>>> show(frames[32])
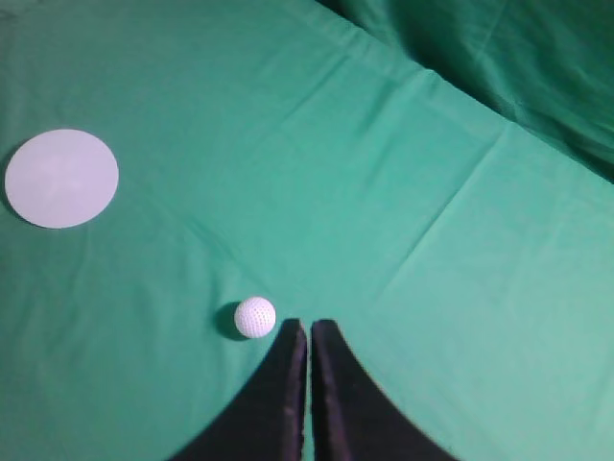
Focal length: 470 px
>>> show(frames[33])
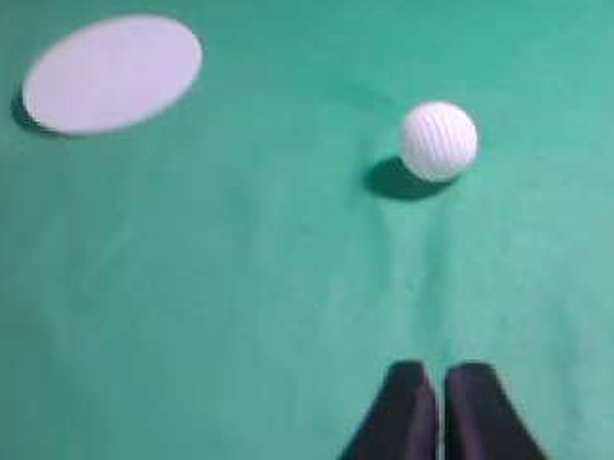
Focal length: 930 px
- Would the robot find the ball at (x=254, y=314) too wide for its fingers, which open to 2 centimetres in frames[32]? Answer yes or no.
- yes
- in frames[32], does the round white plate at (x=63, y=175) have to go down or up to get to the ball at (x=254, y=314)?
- down
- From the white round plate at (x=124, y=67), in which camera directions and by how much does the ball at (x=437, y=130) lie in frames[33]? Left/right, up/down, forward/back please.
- right by 21.7 centimetres, down by 4.8 centimetres, back by 18.2 centimetres
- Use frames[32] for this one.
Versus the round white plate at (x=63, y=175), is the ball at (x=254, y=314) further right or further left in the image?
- right
